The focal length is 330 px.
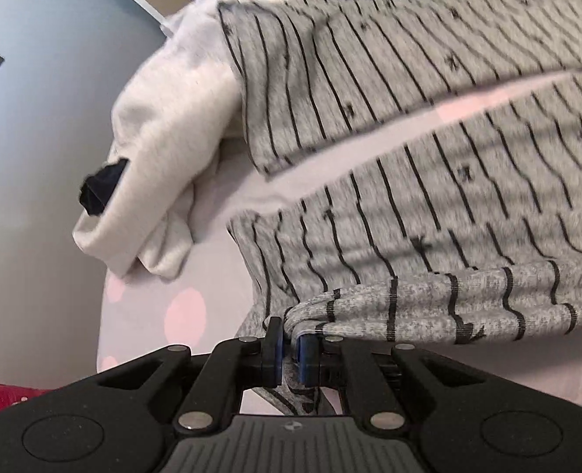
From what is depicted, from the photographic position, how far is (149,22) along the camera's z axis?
1.49m

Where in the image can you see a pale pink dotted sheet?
(185, 305)

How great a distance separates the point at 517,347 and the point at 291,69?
0.35 meters

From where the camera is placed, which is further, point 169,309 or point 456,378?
point 169,309

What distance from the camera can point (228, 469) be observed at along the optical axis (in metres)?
0.05

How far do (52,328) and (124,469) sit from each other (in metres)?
1.24

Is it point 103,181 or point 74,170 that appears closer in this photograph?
point 103,181

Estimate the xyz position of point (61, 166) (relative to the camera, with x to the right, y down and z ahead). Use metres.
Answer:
(-0.907, -0.288, 1.043)

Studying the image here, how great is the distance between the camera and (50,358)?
0.88m

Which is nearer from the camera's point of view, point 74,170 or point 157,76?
point 157,76

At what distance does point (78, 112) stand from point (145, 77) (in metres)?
1.08

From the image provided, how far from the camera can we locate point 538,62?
223 mm

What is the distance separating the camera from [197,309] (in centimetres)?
35.3

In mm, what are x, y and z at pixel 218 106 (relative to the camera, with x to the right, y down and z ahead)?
(-76, -137, 320)

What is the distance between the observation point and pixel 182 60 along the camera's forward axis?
14.51 inches

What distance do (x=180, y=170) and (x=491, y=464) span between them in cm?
34.1

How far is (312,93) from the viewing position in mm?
347

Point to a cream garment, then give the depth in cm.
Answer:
[159,152], 31.3 cm

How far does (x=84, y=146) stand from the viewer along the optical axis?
1.15 meters
